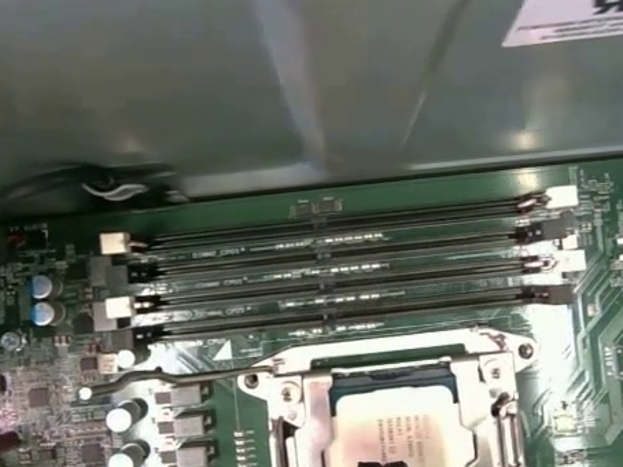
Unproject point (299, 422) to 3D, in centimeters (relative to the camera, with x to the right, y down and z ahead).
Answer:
(-0.4, 6.3, 17.8)

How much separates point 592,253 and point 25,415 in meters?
0.20

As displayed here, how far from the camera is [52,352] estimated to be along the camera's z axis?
0.628ft

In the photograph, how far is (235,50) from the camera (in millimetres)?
91

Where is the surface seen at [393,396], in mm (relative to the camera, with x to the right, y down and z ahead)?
(27, 53, 174)

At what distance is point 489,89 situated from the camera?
112mm

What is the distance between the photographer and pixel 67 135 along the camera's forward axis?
0.13m

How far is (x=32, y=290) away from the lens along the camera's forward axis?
18.6 centimetres

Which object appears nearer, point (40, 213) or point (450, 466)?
point (450, 466)

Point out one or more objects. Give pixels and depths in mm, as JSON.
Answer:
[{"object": "cpu cover", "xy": [312, 427], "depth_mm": 175}, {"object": "thin locking lever", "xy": [161, 377], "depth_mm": 186}]

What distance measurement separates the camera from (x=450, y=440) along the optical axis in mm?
172

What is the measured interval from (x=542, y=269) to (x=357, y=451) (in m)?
0.09

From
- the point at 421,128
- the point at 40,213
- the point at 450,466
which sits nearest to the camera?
the point at 421,128

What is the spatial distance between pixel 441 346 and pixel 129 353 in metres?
0.10

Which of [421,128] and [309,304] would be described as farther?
[309,304]

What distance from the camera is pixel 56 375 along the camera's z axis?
0.625 ft

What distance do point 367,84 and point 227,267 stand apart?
10.0 cm

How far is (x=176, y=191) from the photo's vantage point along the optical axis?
0.634 feet
